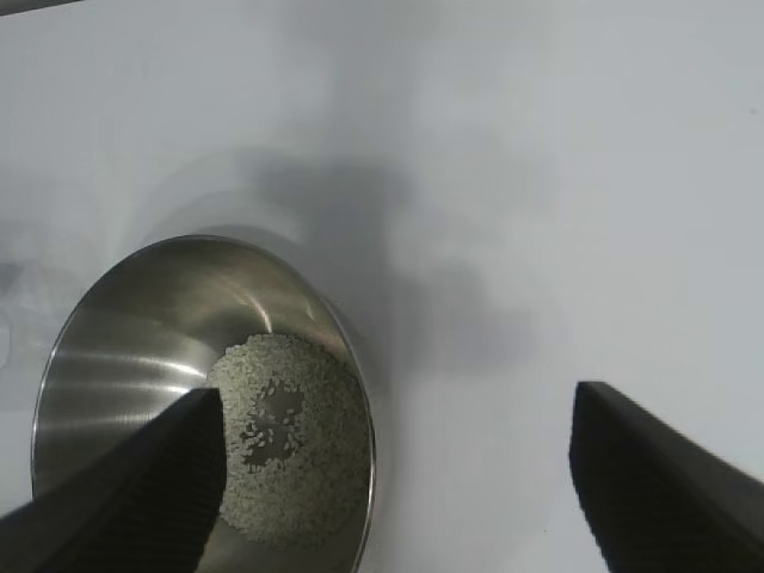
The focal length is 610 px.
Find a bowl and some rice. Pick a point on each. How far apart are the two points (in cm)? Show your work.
Bowl: at (141, 340), depth ≈ 33.7 cm
Rice: at (293, 400), depth ≈ 35.5 cm
Difference across the image ≈ 8.8 cm
Depth difference = 35.5 - 33.7 = 1.8 cm
Distance = √(difference across the image² + depth difference²) = √(8.8² + 1.8²) = 9.0 cm
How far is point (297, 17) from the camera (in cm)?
41.4
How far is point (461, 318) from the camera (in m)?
0.335
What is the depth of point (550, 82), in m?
0.343
